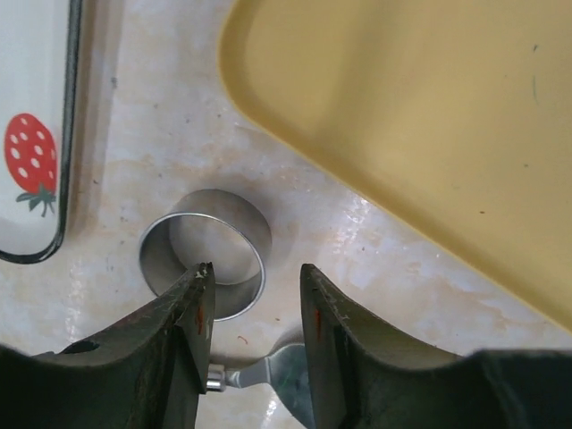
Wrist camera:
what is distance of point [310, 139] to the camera 20.1cm
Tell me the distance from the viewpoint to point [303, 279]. 13.0cm
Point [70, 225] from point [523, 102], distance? 26.7cm
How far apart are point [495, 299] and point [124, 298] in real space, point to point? 23.9cm
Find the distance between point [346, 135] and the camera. 19.8cm
